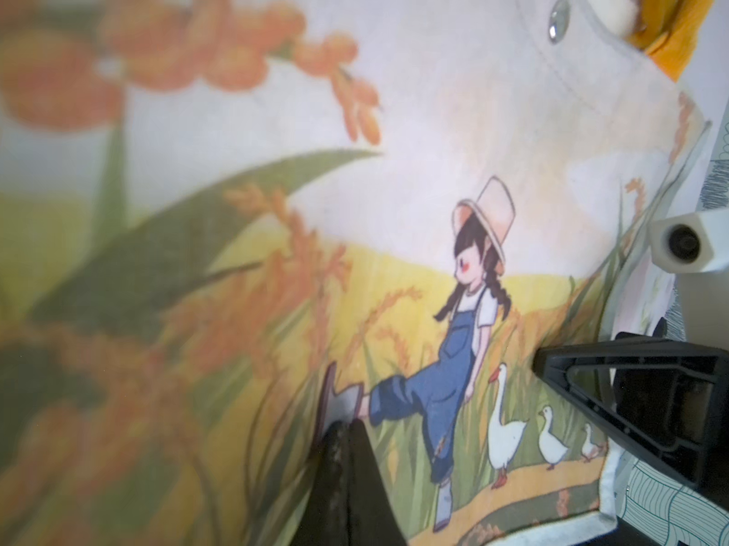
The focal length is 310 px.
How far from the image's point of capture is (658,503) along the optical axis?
0.58m

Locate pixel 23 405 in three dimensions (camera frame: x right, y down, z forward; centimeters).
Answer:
(-5.3, 1.9, 4.5)

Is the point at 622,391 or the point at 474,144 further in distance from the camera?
the point at 622,391

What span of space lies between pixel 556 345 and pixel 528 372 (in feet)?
0.10

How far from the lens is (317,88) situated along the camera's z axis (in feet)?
0.19

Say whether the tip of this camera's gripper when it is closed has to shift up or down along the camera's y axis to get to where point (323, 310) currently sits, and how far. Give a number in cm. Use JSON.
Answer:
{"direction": "up", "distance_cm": 3.9}

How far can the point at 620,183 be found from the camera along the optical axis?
6.72 inches

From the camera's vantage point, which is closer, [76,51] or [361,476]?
[76,51]

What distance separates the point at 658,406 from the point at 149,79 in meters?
0.25

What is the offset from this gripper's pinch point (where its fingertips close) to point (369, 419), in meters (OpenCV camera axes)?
(0.007, -0.004, 0.004)

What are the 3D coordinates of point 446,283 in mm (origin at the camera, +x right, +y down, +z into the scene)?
(29, 3, 111)

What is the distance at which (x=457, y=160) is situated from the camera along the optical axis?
0.10 metres

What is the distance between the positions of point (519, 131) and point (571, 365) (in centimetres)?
13.4

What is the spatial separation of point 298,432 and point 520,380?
0.14m

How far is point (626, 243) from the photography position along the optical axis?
0.20m

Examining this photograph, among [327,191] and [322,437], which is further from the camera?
[322,437]

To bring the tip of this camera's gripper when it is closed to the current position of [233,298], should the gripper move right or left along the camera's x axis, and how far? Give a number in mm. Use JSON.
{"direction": "left", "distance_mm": 21}

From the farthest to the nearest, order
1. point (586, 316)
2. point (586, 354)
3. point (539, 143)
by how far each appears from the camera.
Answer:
point (586, 316) > point (586, 354) > point (539, 143)

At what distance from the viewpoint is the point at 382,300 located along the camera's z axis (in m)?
0.09

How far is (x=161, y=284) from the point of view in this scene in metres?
0.05

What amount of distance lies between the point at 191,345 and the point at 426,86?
7.8cm

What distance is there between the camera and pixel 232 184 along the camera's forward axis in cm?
5.5

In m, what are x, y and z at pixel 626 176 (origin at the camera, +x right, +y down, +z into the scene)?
(0.139, -0.048, 0.171)

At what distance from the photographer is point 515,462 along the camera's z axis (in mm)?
188

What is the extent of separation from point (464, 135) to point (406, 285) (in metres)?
0.05

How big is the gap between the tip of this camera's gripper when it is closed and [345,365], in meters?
0.03

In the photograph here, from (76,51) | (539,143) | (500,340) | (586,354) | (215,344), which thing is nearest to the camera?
(76,51)
